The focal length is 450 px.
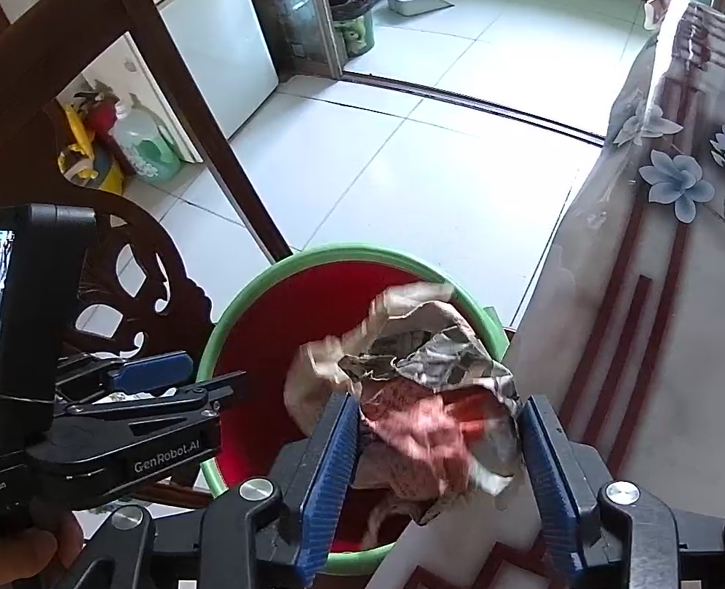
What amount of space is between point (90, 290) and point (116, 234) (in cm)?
5.5

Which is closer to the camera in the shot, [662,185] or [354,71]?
[662,185]

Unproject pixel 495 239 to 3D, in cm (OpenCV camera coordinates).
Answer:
(34.1, -14.4, 111.9)

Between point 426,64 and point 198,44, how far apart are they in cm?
85.6

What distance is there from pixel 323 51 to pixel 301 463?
174.5cm

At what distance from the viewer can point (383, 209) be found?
124.1 cm

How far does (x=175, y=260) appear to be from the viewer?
433 mm

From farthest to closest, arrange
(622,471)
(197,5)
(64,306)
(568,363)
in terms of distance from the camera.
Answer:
(197,5) > (568,363) > (622,471) > (64,306)

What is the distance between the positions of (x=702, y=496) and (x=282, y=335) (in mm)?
350

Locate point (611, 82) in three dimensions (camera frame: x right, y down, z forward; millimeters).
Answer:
(897, -797, 1342)

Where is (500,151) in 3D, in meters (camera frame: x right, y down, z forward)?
(0.407, -0.435, 1.260)

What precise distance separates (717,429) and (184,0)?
154.2cm

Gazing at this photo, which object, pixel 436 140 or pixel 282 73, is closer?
pixel 436 140

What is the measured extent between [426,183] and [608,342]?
110.0 centimetres

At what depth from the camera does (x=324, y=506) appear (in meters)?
0.086

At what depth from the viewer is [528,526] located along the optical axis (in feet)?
0.577

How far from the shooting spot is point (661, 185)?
0.247 m

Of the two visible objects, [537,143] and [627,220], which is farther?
[537,143]

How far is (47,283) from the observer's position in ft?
0.397

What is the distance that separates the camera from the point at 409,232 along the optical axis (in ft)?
3.883

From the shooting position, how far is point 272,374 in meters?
0.421

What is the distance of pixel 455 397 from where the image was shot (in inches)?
4.70

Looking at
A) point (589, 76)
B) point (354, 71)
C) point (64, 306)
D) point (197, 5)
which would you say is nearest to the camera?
point (64, 306)
